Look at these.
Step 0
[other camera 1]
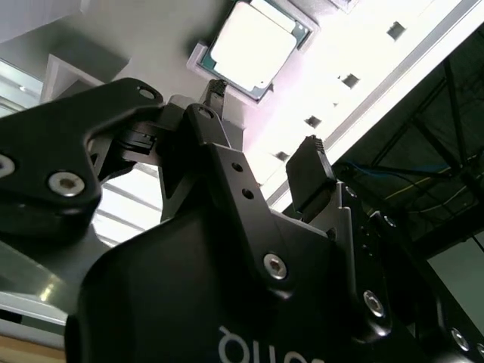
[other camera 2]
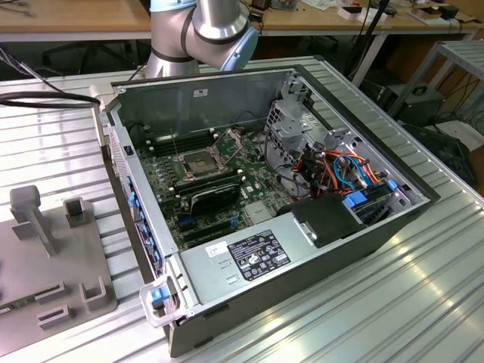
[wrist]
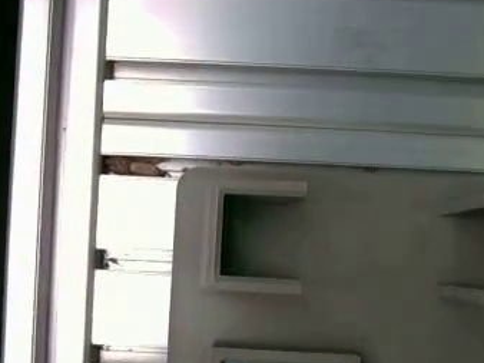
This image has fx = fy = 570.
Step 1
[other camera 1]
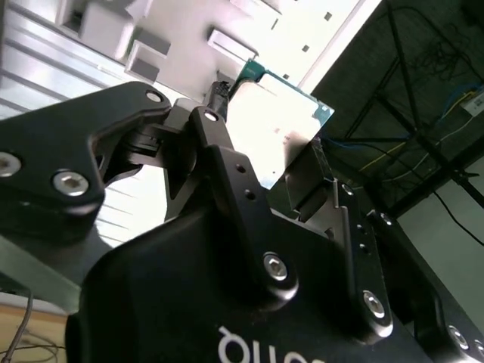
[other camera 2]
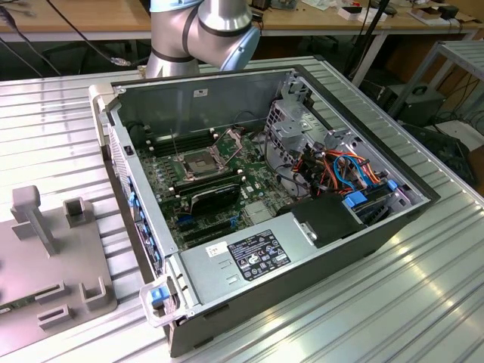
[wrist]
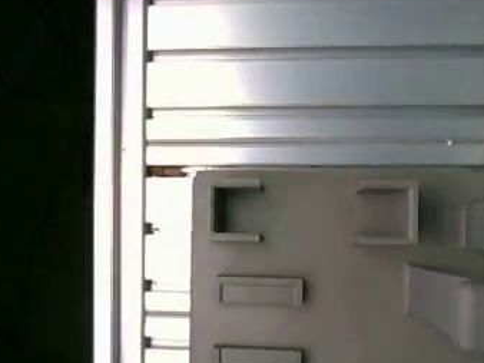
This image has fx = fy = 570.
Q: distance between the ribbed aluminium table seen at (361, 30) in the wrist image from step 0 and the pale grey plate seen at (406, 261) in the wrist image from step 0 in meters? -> Approx. 0.098 metres.
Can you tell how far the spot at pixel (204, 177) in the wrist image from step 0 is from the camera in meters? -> Approx. 0.232 metres.
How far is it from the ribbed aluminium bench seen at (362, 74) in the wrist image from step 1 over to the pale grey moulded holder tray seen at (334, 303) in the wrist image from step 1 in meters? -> Approx. 0.153 metres.
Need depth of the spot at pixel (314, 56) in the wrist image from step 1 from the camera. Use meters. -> Approx. 0.395 metres.
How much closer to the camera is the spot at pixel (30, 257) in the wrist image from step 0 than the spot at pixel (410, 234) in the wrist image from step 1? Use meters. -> 0.106 metres.
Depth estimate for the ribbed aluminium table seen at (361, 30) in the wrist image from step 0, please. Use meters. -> Approx. 0.248 metres.
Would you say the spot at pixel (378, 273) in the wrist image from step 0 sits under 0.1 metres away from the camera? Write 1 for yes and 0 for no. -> 0
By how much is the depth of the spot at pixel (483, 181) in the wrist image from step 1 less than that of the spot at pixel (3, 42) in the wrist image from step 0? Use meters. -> 0.689 metres.
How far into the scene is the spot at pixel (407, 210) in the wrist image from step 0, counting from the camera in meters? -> Approx. 0.234 metres.
